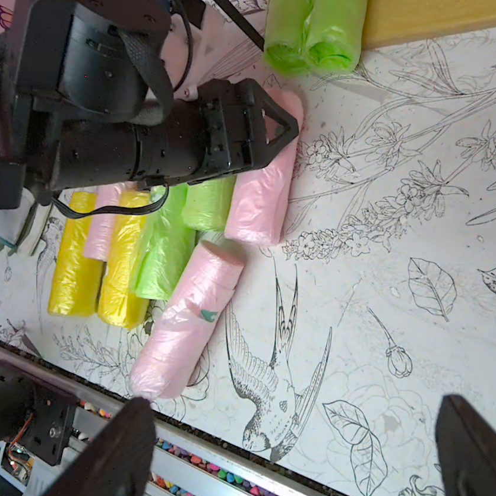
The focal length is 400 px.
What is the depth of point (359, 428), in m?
0.31
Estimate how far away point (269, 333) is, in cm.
37.3
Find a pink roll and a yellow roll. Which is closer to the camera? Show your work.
Pink roll: pixel (182, 329), depth ≈ 36.6 cm
Yellow roll: pixel (75, 284), depth ≈ 47.1 cm
Compare the depths: 36.6 < 47.1
Answer: pink roll
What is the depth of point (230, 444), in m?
0.38
